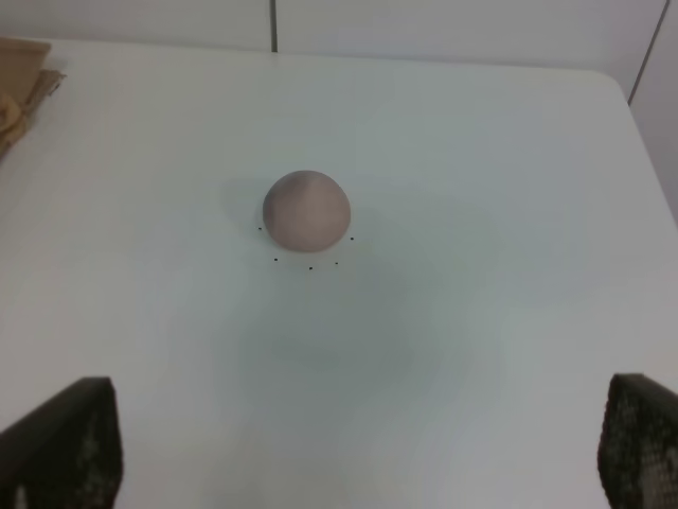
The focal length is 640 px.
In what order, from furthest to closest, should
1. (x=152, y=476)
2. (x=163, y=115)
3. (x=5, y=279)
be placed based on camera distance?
(x=163, y=115)
(x=5, y=279)
(x=152, y=476)

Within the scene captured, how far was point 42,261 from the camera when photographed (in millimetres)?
497

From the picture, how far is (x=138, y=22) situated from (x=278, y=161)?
25.4 centimetres

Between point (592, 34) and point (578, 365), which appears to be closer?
point (578, 365)

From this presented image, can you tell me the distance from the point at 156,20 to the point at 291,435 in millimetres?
487

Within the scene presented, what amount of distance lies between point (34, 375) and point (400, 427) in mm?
244

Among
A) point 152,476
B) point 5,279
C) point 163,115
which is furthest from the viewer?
point 163,115

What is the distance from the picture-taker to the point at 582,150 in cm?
60.0

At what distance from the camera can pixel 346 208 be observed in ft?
1.65

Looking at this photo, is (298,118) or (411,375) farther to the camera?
(298,118)

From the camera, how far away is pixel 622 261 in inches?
20.10

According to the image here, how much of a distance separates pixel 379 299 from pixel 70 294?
227mm

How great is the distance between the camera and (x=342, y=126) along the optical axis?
0.61 m

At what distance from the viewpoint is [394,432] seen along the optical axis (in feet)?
1.34

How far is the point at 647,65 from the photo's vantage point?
0.70m

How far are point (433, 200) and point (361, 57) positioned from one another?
0.758 ft

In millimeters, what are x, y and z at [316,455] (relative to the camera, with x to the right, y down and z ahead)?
(-15, 123, 399)

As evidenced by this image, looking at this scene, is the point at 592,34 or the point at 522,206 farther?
the point at 592,34

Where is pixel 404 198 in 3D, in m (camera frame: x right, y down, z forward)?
(0.054, -0.049, 0.552)

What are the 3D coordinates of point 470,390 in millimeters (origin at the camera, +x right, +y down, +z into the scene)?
(86, 90, 431)

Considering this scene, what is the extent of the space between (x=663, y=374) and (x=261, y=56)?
0.49 m

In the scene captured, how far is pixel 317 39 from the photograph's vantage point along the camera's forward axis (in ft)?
2.28

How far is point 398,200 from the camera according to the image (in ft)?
1.80
